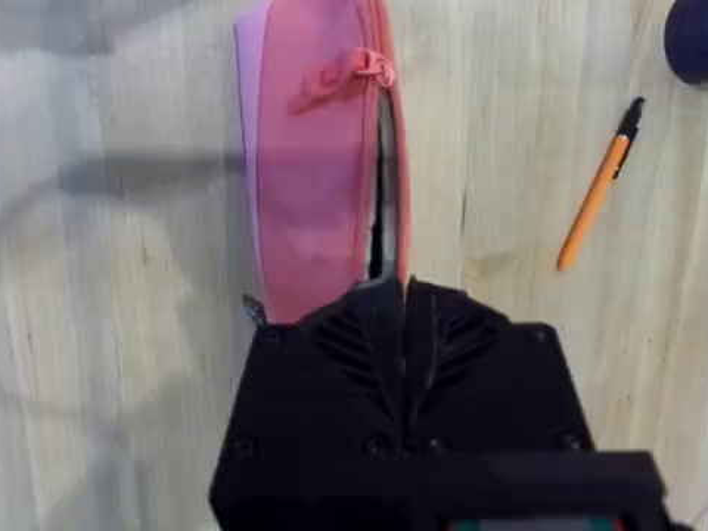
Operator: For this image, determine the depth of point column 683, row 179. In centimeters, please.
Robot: 43 cm.
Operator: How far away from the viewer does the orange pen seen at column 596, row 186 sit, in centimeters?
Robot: 40 cm.
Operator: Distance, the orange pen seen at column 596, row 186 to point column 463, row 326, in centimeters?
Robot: 31 cm.
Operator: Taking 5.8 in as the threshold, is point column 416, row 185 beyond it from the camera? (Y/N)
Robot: Y.
